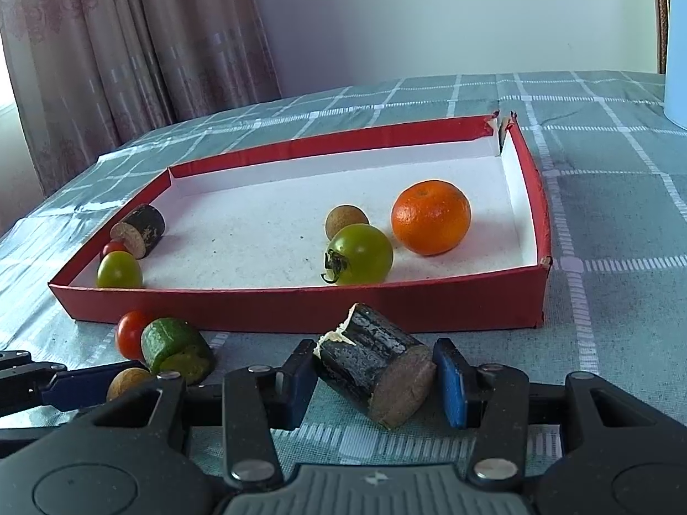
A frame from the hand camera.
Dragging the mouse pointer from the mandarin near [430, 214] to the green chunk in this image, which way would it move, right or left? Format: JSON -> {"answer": "left"}
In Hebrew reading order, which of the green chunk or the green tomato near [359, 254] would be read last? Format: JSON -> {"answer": "the green chunk"}
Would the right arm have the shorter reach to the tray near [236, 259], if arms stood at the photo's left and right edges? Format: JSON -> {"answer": "no"}
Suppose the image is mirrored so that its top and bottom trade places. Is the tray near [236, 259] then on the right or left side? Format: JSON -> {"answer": "left"}
